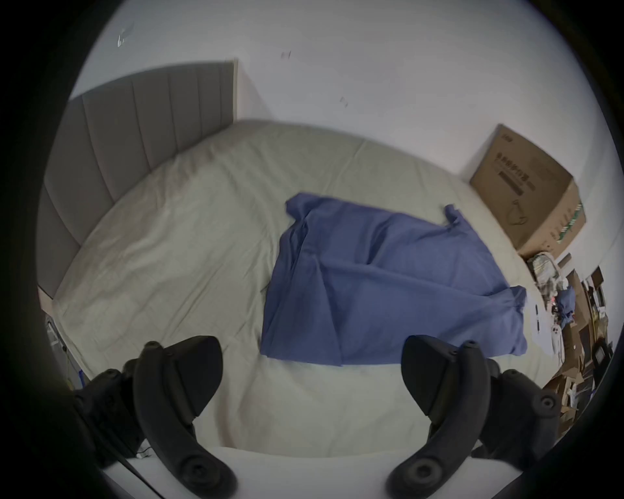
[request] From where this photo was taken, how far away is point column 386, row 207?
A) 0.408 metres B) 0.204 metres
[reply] A
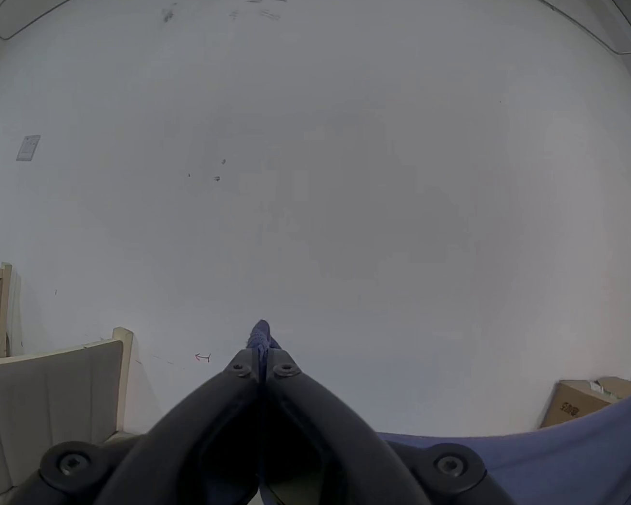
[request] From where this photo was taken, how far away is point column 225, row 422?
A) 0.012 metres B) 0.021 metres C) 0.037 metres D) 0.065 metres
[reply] D
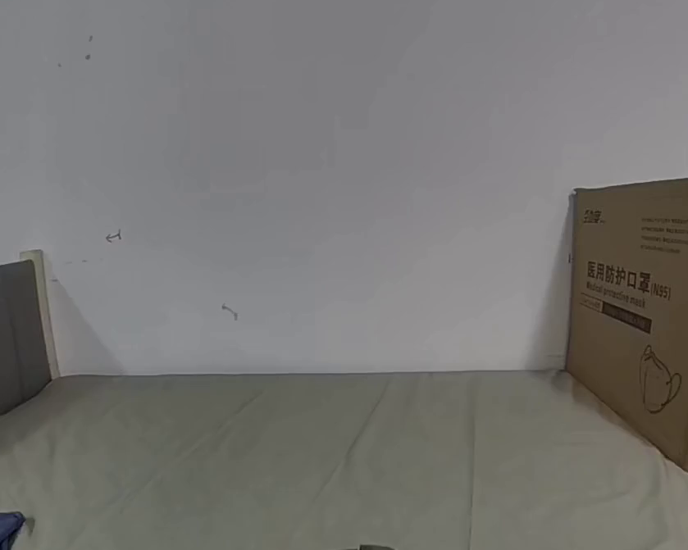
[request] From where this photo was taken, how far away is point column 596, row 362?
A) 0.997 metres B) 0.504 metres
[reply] A
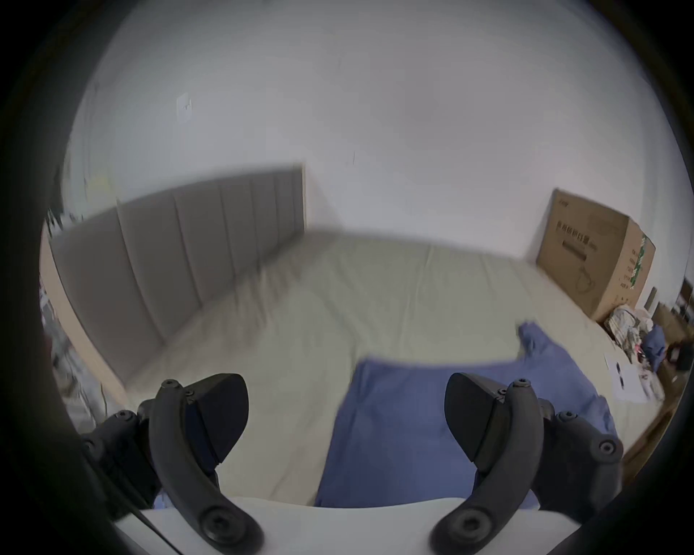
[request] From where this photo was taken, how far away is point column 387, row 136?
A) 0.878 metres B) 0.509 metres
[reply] A
